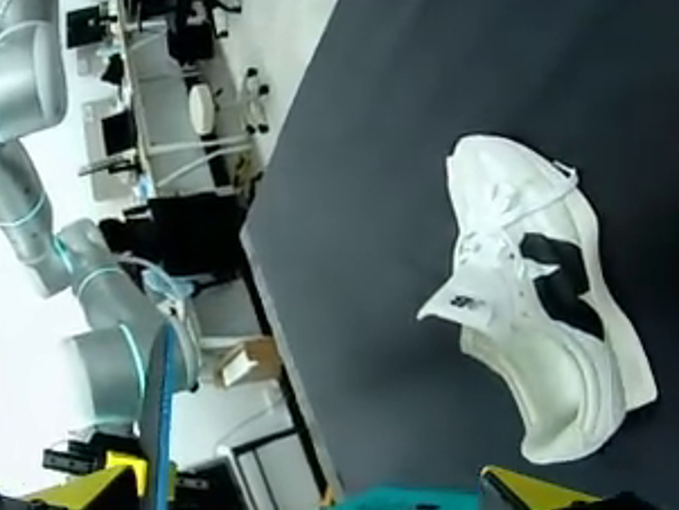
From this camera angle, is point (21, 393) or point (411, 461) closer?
point (411, 461)

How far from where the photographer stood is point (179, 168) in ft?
11.873

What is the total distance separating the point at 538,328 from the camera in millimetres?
314

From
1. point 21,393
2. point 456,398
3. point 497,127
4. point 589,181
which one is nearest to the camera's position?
point 589,181

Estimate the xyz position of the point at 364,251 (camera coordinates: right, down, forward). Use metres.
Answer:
(0.036, -0.005, 0.699)

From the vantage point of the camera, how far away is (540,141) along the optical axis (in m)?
0.388

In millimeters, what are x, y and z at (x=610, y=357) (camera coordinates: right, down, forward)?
(204, 72, 309)

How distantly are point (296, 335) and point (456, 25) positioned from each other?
2.488 feet

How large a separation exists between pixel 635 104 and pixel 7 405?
12.000ft

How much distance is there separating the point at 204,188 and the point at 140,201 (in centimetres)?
70.6

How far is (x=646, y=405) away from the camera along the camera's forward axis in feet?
1.073

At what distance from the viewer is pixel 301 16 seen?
2270 mm

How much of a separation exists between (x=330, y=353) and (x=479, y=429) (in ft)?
1.321

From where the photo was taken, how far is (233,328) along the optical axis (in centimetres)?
345.3

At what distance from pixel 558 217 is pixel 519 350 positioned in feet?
0.361

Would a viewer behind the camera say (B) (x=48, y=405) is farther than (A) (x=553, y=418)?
Yes

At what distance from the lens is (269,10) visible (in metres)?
2.578

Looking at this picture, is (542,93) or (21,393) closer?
(542,93)

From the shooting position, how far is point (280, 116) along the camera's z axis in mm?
2743

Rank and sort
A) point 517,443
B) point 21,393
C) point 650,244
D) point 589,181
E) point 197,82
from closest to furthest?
1. point 650,244
2. point 589,181
3. point 517,443
4. point 21,393
5. point 197,82

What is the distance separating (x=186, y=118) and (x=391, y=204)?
3849 mm

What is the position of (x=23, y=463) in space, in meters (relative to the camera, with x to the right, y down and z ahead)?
(-2.183, 1.411, 2.535)

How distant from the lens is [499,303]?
32.3cm
